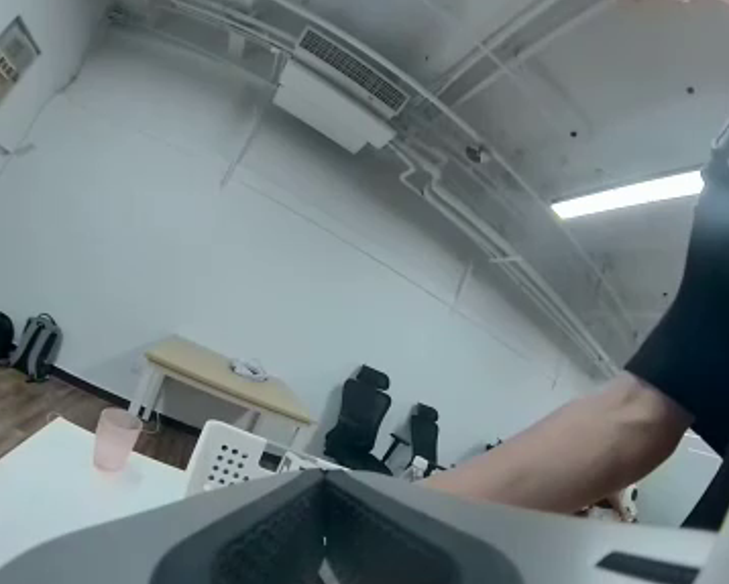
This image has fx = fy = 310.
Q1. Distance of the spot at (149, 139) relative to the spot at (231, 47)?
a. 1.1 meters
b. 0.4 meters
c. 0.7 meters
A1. a

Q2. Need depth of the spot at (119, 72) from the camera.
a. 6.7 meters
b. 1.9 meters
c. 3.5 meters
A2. b

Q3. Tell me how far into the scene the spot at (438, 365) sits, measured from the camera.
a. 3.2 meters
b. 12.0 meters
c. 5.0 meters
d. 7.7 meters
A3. a

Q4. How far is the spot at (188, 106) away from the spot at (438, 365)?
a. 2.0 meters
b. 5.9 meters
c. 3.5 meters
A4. c

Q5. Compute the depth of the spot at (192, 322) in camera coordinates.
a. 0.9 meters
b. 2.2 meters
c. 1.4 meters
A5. b

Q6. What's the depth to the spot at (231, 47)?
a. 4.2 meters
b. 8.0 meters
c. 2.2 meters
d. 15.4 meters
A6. c

